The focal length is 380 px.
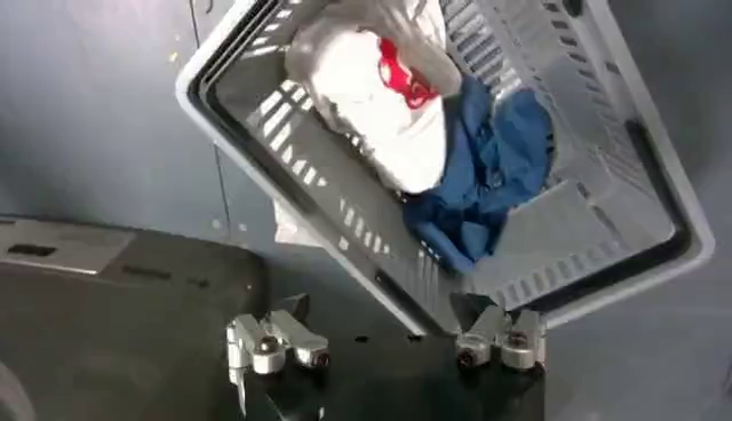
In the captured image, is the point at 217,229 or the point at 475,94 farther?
the point at 217,229

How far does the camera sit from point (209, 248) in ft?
1.712

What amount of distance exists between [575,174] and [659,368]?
401mm

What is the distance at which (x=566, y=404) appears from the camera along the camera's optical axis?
64.0cm

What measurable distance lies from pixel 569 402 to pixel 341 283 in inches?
17.69

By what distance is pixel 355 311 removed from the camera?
58.1 centimetres

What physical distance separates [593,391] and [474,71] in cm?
56.7

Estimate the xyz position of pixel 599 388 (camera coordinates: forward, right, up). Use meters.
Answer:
(0.613, 0.388, -0.291)

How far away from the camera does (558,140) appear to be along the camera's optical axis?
16.01 inches

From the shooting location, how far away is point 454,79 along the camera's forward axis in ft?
1.197

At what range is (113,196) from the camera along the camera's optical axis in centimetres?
50.4

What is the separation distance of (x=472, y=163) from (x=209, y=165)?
316mm

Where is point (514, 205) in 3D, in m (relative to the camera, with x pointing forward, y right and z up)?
(0.424, 0.170, 0.006)

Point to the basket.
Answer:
[641, 137]

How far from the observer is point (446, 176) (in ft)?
1.330

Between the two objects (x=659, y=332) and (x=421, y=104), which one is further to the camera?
(x=659, y=332)

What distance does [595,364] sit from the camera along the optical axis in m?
0.585

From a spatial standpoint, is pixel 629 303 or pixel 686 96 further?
pixel 629 303
